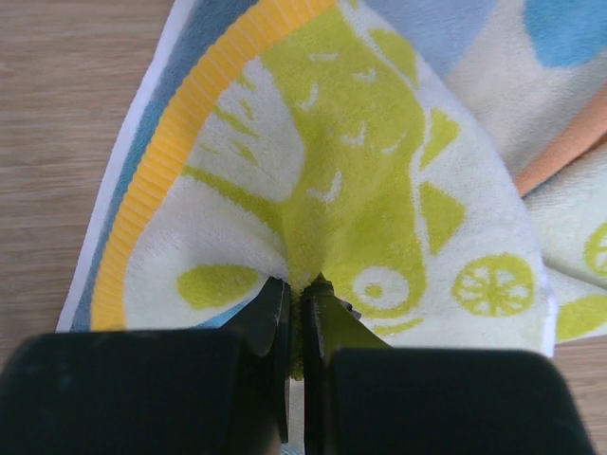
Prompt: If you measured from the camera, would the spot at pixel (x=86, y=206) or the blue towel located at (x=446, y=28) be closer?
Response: the blue towel located at (x=446, y=28)

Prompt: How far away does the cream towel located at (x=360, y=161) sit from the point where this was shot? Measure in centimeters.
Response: 13.2 cm

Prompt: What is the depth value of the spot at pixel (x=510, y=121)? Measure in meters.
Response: 0.156 m

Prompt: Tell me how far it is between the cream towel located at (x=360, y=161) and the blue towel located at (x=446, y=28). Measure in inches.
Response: 2.4 in

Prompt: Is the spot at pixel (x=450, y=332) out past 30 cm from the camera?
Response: no

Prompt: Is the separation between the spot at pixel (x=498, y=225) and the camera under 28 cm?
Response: yes

